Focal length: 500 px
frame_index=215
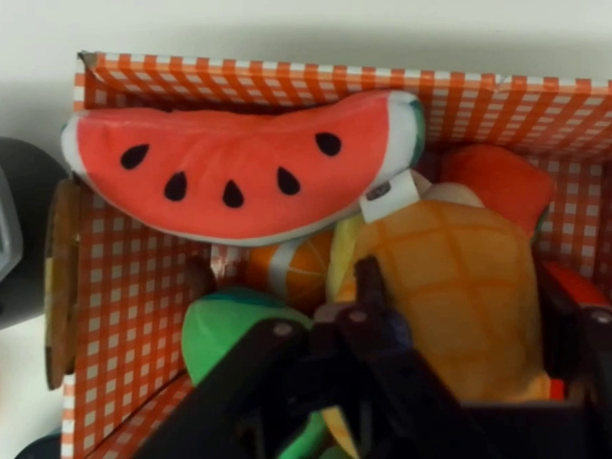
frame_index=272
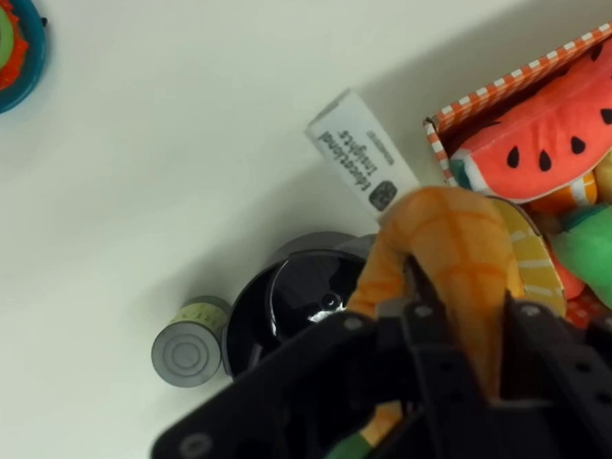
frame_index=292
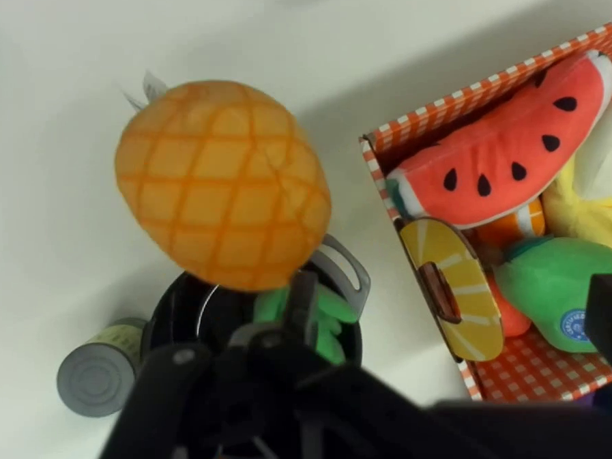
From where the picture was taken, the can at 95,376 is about twenty-nine centimetres away.
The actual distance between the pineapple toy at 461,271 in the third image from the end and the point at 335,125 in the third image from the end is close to seven centimetres.
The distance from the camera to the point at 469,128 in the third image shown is twenty-six centimetres.
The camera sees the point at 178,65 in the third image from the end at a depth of nineteen centimetres.
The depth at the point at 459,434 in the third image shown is eight centimetres.
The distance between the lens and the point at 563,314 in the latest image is twenty-six centimetres.
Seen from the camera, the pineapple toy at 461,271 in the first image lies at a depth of fifteen centimetres.
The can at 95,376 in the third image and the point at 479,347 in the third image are twenty-one centimetres apart.
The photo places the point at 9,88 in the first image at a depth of thirty-two centimetres.
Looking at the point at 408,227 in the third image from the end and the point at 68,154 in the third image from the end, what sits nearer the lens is the point at 408,227 in the third image from the end.
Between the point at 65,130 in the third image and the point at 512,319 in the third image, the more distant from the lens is the point at 65,130 in the third image.
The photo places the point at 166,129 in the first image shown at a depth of twenty centimetres.
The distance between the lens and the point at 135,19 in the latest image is thirty-four centimetres.
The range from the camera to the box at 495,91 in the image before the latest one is twenty-six centimetres.
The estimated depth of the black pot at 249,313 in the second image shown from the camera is thirty centimetres.
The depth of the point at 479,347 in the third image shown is twenty-four centimetres.
